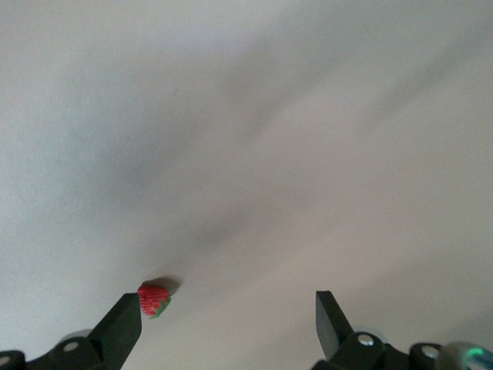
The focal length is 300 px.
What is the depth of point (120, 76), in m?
0.22
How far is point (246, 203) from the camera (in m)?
0.29
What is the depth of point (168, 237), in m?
0.30
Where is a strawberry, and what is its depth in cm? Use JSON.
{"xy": [152, 299], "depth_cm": 32.1}
